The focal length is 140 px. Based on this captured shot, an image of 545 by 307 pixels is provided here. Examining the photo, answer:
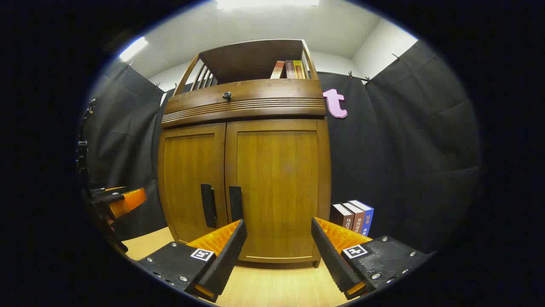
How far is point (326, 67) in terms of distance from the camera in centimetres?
100.6

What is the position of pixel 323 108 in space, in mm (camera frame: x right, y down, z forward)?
(143, -158, 355)

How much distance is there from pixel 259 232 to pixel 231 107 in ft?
1.426

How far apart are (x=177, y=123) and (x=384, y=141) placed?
1.252 meters

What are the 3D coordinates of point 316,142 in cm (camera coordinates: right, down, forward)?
(11.2, -4.3, 34.9)

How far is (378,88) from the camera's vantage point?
2.542 ft

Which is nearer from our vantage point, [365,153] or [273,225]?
[273,225]

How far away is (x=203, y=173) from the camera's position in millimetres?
370

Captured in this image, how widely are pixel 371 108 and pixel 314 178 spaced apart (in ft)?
3.323

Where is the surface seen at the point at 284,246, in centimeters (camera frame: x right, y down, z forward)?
(3.2, 31.3, 33.6)

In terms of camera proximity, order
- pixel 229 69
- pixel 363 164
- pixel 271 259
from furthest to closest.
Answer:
pixel 363 164 > pixel 229 69 > pixel 271 259

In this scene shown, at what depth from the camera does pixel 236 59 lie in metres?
0.593

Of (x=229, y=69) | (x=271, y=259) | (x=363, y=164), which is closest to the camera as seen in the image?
(x=271, y=259)

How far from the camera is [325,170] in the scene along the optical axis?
33.5 centimetres

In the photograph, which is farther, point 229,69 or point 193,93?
point 229,69

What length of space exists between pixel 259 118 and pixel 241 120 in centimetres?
5.4

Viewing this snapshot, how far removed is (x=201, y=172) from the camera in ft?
1.214

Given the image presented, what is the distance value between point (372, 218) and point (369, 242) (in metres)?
1.066

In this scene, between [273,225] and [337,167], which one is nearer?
[273,225]

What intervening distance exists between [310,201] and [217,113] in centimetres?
39.3

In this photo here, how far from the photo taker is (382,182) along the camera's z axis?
30.16 inches

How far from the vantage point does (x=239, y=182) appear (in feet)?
1.184

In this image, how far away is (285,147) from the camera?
1.178 feet
